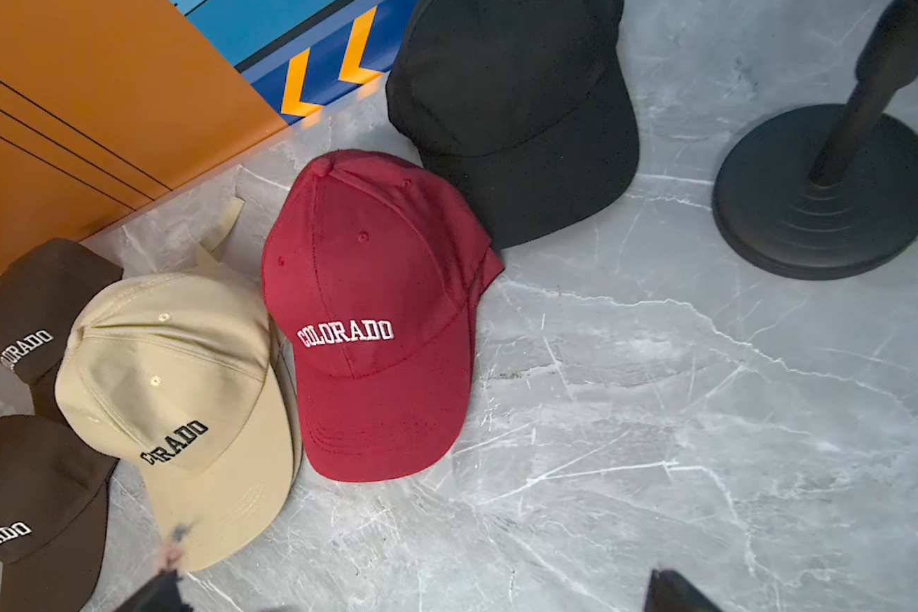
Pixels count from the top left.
Where should a robot be, left or right of the beige cap located at (169,390), to push it away from the side edge of the picture it's nearest? Answer in JSON.
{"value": "left"}

Turning the picture 90 degrees anticlockwise into portrait, which half would hold the beige cap located at (169,390), the bottom or top? Answer in JSON.
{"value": "bottom"}

